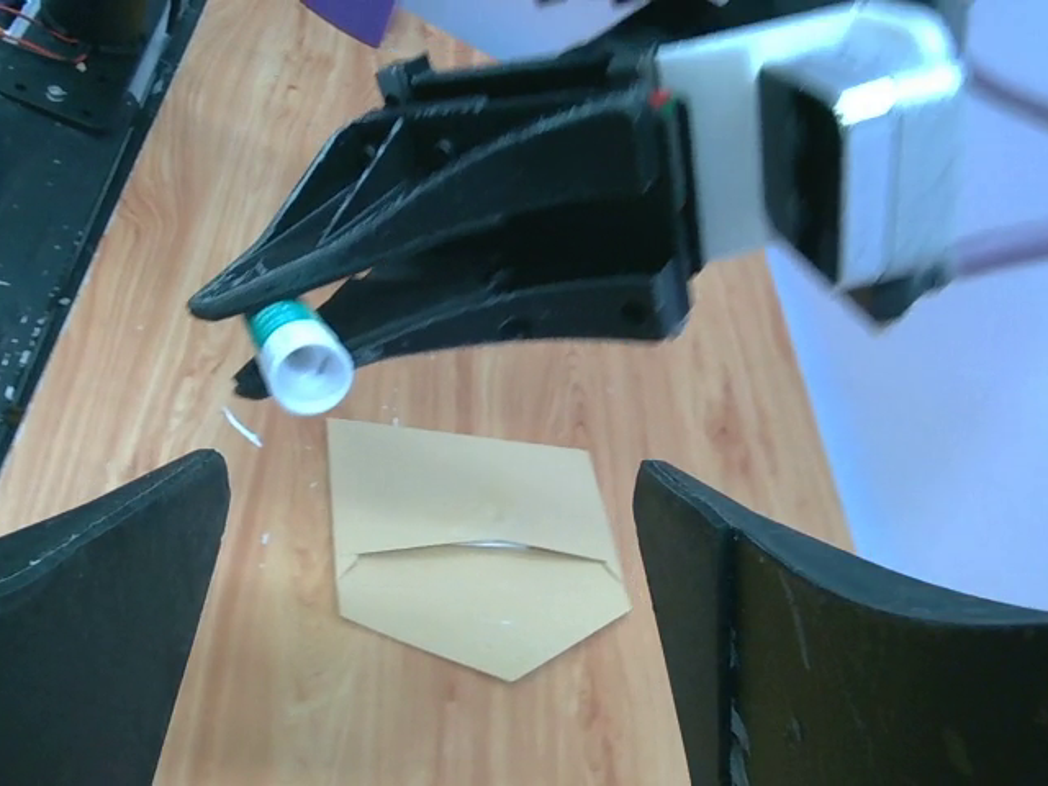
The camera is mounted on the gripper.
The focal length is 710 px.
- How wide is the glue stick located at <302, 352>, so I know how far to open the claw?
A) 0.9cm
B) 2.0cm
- B
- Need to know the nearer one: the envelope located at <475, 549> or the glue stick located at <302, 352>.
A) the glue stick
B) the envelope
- A
